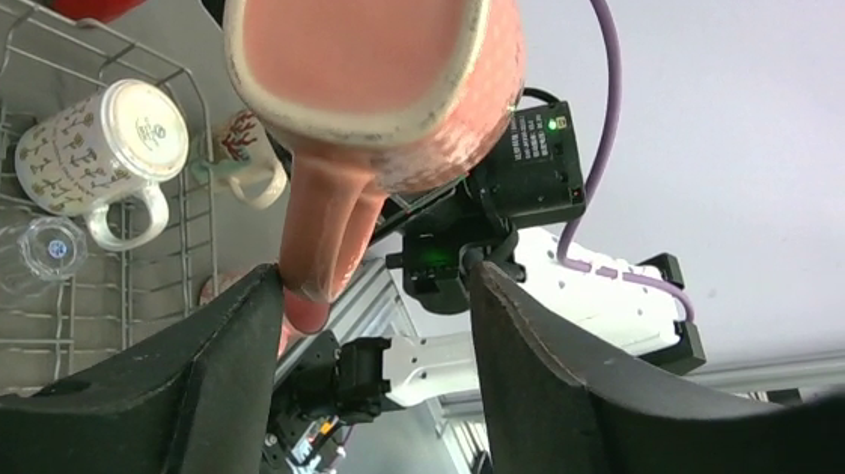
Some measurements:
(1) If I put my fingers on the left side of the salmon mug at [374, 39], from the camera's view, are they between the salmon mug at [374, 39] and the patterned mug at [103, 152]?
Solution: Yes
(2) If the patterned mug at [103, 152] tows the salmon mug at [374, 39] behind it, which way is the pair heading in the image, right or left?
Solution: Left
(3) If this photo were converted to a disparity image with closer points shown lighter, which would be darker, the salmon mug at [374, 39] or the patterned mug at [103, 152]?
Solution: The patterned mug
